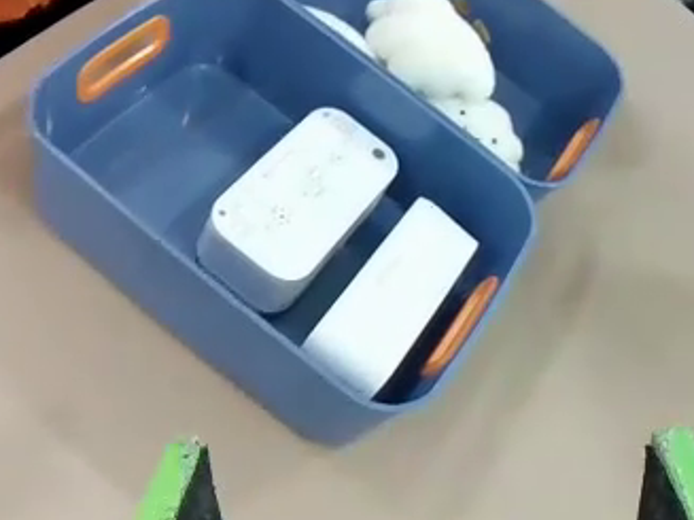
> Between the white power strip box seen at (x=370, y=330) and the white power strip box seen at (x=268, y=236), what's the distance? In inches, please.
3.3 in
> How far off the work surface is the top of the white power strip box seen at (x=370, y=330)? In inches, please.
3.2 in
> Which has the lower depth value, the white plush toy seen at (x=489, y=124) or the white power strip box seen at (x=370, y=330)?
the white power strip box
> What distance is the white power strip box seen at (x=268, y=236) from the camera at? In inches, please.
17.4 in
